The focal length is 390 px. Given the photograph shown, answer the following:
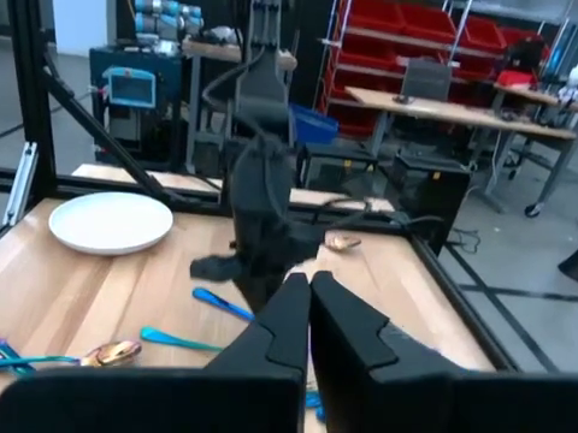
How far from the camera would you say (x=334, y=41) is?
141.37 inches

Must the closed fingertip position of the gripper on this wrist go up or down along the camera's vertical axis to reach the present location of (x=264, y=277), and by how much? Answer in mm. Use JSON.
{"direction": "down", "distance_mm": 50}

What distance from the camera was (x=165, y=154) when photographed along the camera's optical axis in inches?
118.65

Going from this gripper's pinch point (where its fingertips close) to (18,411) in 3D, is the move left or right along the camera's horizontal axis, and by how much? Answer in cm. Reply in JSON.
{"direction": "left", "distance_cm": 3.0}

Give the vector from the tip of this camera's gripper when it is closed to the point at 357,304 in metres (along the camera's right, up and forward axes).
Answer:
(0.009, 0.000, -0.026)

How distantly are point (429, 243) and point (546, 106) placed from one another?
3702 millimetres

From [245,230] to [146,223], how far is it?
33.1 cm

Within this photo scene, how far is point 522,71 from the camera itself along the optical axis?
3.977m

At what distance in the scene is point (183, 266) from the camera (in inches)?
23.67

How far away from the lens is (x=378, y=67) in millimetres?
3680

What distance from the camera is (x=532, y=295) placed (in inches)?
92.38

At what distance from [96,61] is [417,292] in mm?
2601

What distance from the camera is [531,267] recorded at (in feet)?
8.709

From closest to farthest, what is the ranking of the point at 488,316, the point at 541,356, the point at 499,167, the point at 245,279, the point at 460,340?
the point at 245,279
the point at 460,340
the point at 541,356
the point at 488,316
the point at 499,167

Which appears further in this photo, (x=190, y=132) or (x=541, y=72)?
(x=541, y=72)

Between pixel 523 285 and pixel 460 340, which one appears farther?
pixel 523 285

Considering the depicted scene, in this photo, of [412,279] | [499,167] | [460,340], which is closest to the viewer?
[460,340]

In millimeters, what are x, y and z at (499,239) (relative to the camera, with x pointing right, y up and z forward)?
(1552, -174, 2962)

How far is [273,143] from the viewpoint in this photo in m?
0.385

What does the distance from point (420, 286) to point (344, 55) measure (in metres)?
3.375

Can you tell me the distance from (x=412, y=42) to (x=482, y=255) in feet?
7.145

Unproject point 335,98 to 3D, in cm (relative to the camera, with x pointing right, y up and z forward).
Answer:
(43.3, 112.2, 372.9)

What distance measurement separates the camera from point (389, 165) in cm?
289.5

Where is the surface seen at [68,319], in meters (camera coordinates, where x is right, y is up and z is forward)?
(-0.272, -0.127, 0.464)

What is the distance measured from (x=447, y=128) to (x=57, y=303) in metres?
3.918

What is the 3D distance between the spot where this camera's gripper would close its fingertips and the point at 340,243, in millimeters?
625

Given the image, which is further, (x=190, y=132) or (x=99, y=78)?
(x=190, y=132)
